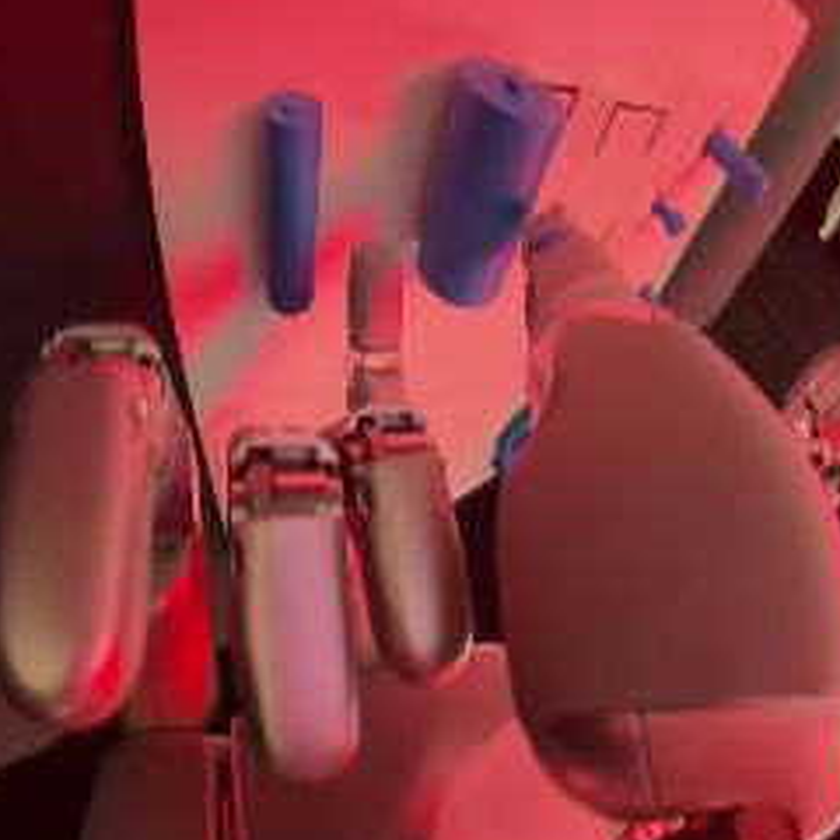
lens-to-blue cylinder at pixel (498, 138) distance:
12 cm.
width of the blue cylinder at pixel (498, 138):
3 cm.
